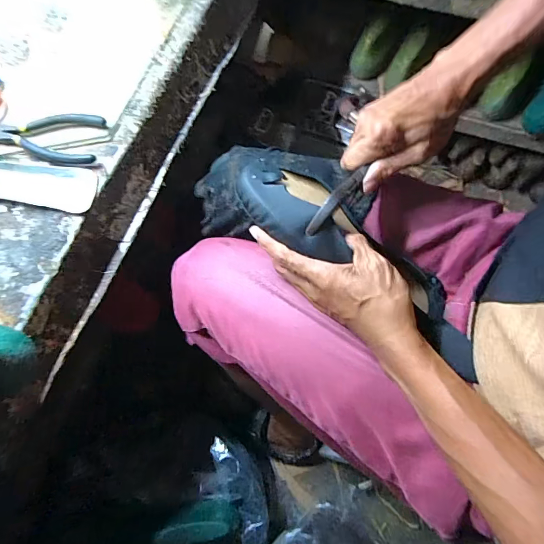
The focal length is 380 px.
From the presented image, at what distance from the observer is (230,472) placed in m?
0.671

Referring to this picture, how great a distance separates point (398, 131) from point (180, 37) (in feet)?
1.041

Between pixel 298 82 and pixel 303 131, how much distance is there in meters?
0.107

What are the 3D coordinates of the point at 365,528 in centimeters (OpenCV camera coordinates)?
(18.6, 51.0, 77.2)

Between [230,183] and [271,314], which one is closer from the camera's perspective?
[271,314]

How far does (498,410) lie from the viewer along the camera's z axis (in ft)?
1.094

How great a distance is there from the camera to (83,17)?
19.74 inches

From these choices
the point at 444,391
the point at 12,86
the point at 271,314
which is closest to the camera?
the point at 444,391

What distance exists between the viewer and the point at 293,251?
1.293 ft

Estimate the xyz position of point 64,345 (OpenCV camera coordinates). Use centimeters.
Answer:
(-23.4, 8.3, 41.9)

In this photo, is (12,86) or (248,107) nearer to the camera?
(12,86)

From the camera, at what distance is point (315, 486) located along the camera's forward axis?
0.834 meters

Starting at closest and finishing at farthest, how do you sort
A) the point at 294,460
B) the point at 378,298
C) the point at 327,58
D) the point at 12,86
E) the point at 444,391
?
the point at 444,391 → the point at 378,298 → the point at 12,86 → the point at 294,460 → the point at 327,58

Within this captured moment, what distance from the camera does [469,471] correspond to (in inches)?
11.77

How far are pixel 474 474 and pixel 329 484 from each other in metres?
0.625

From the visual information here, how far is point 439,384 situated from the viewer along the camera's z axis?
1.081 feet

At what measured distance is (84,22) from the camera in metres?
0.501

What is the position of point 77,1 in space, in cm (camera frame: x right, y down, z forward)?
(-26.6, -36.9, 50.4)

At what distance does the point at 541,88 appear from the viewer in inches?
32.23

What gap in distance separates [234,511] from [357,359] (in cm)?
43.3

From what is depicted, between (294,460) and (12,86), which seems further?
(294,460)

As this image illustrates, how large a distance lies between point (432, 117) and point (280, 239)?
7.36 inches

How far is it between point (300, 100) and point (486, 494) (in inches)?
31.53
